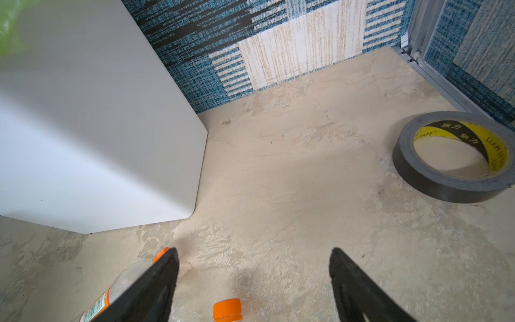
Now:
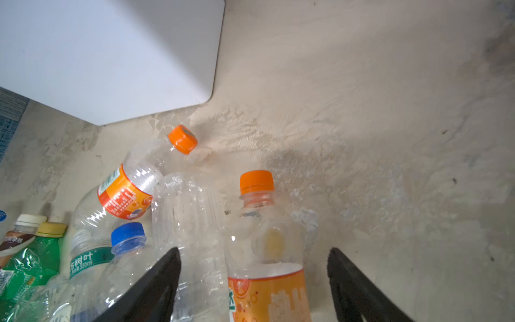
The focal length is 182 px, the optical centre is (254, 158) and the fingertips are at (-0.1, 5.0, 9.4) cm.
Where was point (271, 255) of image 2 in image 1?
out of view
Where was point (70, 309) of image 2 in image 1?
out of view
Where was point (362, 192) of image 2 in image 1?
[313, 312]
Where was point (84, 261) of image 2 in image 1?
out of view
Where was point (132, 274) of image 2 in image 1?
out of view
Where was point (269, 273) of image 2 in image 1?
out of view
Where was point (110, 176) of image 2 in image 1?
[94, 306]
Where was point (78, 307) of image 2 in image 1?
out of view
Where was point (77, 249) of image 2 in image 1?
out of view
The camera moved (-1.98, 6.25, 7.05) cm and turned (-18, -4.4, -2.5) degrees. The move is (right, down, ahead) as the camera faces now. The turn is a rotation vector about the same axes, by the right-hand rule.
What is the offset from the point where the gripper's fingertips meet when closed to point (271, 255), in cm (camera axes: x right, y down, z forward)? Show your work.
In image 1: out of view, so can't triangulate
Depth by eye ≈ 13.0 cm
Right of the camera ≈ 1.2 cm
Down from the camera ≈ 6.5 cm
Offset = (right, down, depth) - fingertips = (1.2, 6.5, 13.0) - (-0.1, 5.0, 9.4) = (1.3, 1.5, 3.6) cm
Would closing now pinch that exact spot? no
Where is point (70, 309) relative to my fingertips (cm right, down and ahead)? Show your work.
In image 1: out of view, so can't triangulate
Depth by eye ≈ 16.7 cm
Right of the camera ≈ -17.0 cm
Down from the camera ≈ 13.0 cm
Offset = (right, down, depth) - fingertips = (-17.0, 13.0, 16.7) - (-0.1, 5.0, 9.4) = (-16.9, 8.0, 7.3) cm
Would closing now pinch that exact spot? no
